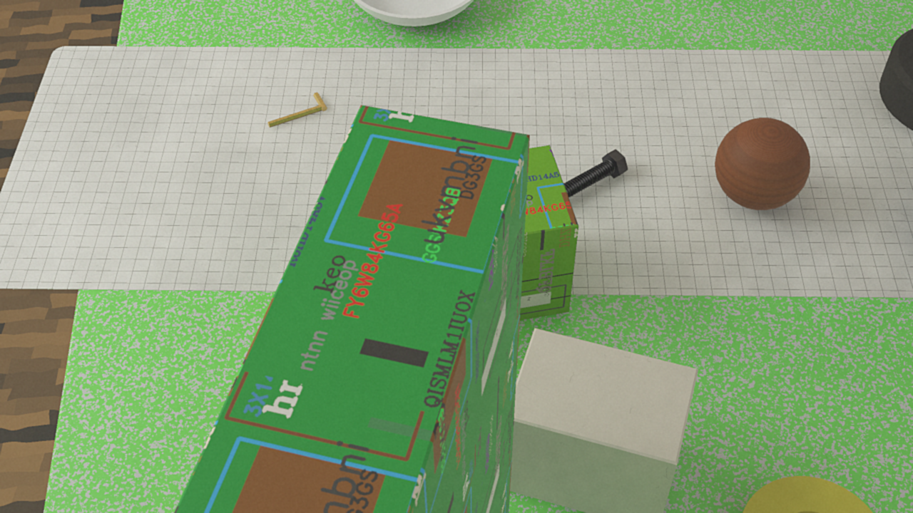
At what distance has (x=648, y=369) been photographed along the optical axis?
1.811ft

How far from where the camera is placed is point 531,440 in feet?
1.787

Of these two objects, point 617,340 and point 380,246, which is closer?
point 380,246

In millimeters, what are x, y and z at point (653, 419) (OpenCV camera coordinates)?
(92, 77, 534)

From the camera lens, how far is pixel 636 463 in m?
0.530

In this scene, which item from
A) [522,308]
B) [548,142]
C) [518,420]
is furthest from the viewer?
[548,142]

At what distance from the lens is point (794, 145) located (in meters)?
0.674

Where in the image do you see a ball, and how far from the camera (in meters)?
(762,164), 0.670 meters

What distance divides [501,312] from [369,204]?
0.062m

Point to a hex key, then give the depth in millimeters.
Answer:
[300, 113], 766 millimeters

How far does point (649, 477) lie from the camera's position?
0.536 meters

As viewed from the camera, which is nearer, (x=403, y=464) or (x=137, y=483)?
(x=403, y=464)

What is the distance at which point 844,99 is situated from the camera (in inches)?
30.49

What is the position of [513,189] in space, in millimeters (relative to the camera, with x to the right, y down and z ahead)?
(17, -20, 341)

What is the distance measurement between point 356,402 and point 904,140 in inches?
22.47

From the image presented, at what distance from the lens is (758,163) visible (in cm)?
67.1

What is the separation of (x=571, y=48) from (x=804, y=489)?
1.214 ft

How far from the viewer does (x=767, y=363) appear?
0.640m

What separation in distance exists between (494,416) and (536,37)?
0.465m
